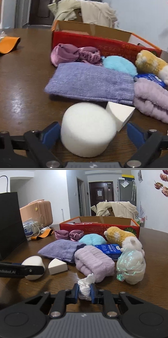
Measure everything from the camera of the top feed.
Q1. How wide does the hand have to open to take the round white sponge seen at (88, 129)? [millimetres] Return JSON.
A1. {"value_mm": 54}

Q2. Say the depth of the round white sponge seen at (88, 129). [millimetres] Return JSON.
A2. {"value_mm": 130}

